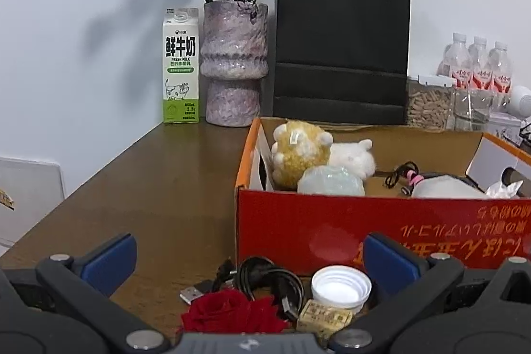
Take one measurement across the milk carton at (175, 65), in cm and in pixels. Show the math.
Actual size ≈ 7.3 cm
Opposite edges: (162, 65), (199, 65)
Size in the image = 199 - 162 = 37 px
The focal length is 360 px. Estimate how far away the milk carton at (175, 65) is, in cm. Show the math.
Distance = focal length × actual size / size in the image = 360 × 7.3 / 37 = 71.0 cm
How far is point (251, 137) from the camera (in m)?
0.355
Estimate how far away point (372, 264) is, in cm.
12.7
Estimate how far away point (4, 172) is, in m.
0.923
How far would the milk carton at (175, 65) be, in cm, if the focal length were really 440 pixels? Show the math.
Distance = focal length × actual size / size in the image = 440 × 7.3 / 37 = 86.8 cm
